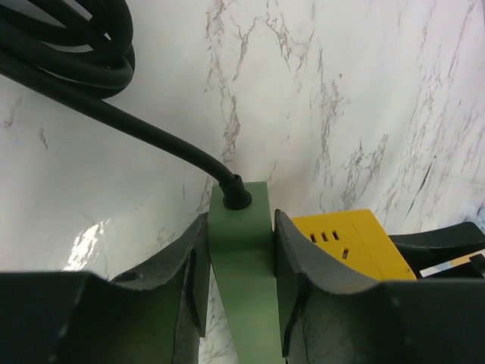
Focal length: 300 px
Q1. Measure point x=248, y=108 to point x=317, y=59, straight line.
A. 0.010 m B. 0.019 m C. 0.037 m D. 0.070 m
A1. D.

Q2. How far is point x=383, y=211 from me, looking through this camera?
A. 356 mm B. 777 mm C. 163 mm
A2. A.

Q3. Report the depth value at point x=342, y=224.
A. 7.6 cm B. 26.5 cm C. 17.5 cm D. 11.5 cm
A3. C.

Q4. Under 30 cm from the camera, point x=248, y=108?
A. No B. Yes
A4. B.

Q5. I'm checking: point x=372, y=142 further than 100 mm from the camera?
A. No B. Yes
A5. B.

